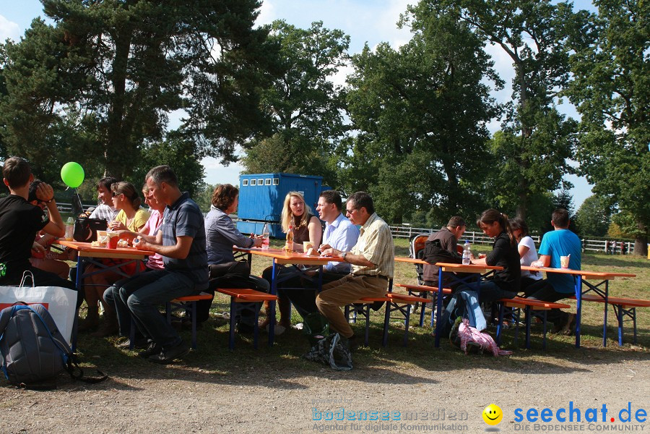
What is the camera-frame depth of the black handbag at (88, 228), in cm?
566.4
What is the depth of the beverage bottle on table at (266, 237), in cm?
643.0
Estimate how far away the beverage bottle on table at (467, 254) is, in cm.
650.8
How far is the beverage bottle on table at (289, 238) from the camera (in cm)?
627.3
